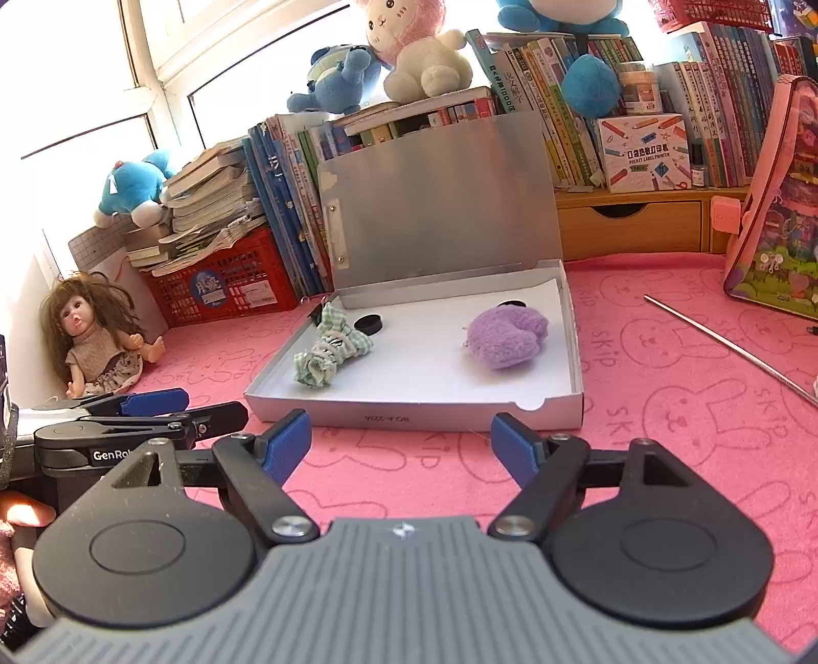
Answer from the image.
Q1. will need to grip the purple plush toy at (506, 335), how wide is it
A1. Roughly 2.9 inches.

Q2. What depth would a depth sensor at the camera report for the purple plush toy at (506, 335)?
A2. Roughly 12.2 inches.

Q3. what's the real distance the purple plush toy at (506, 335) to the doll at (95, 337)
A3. Roughly 25.2 inches.

